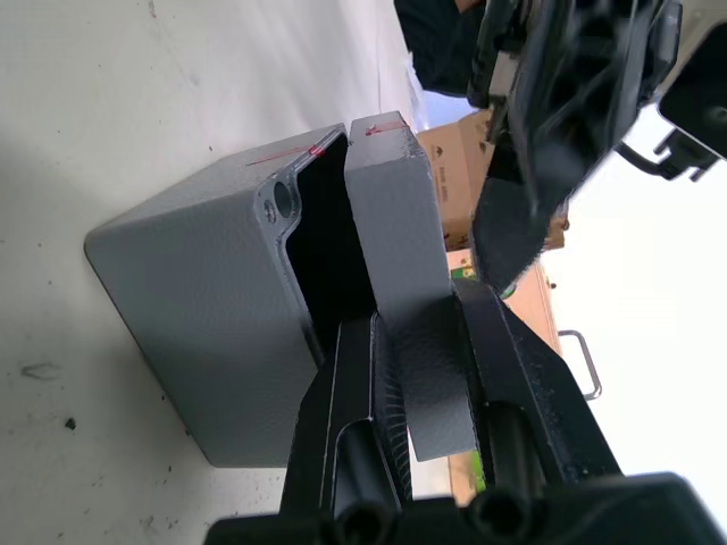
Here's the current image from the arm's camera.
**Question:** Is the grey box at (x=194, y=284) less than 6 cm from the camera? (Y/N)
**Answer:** N

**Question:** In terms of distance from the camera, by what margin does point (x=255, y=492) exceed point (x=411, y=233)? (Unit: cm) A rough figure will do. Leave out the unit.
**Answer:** 5

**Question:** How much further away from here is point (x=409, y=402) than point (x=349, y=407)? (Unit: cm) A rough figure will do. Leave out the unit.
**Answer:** 3

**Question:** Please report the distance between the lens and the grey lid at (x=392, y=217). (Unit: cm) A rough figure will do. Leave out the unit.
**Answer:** 8

